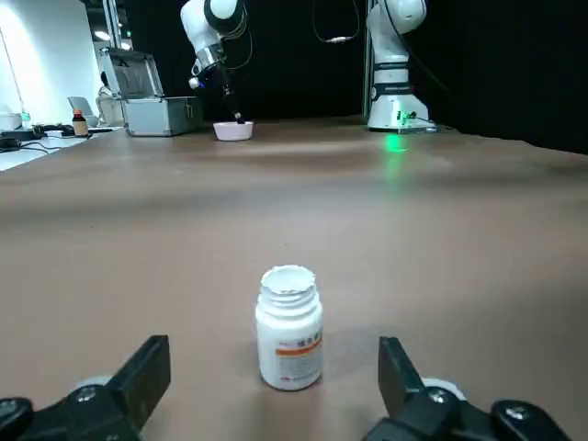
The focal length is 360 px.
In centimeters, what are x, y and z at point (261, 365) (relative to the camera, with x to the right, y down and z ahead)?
(-1.8, 7.3, 18.5)

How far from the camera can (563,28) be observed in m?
0.749

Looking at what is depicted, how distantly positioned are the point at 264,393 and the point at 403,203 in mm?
335

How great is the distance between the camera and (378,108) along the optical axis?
1.162 metres

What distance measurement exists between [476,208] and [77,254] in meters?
0.440

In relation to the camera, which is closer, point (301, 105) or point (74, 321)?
point (74, 321)

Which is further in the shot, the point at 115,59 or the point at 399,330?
the point at 115,59

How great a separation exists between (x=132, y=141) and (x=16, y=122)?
24.31 inches

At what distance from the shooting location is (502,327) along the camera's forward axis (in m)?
0.220

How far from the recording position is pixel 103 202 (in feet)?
1.618

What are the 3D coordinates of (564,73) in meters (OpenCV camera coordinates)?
(0.576, -0.325, 0.757)

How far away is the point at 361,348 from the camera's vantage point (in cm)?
20.6

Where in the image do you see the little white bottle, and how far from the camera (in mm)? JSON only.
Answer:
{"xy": [290, 327], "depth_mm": 165}

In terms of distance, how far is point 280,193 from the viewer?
51.4 cm

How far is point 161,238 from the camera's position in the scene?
14.48 inches

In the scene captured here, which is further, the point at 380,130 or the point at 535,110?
the point at 380,130

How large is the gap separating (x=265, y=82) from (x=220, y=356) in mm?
1702

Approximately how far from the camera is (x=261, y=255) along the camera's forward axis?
324 mm
